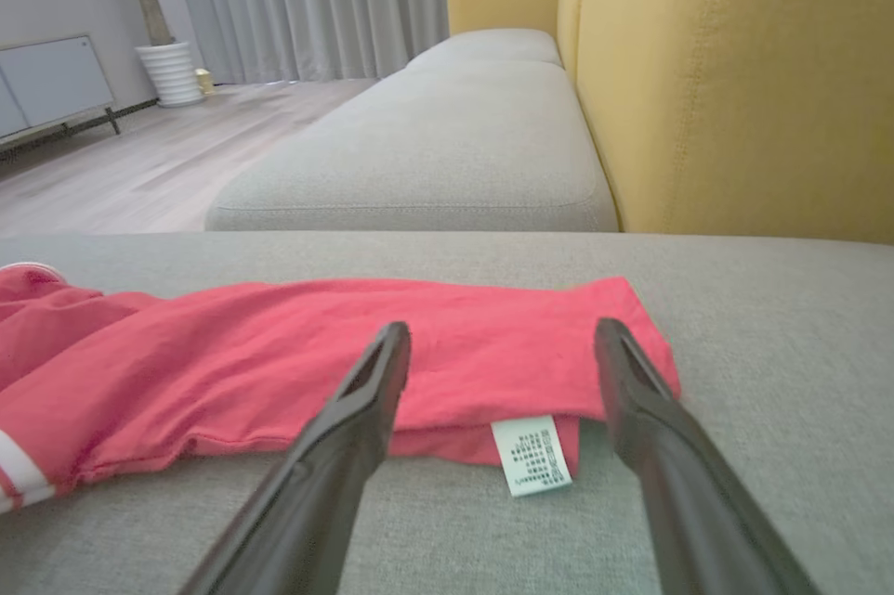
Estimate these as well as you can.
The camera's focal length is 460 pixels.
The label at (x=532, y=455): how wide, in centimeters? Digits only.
2.5
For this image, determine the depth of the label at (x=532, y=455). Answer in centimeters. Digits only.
18.6
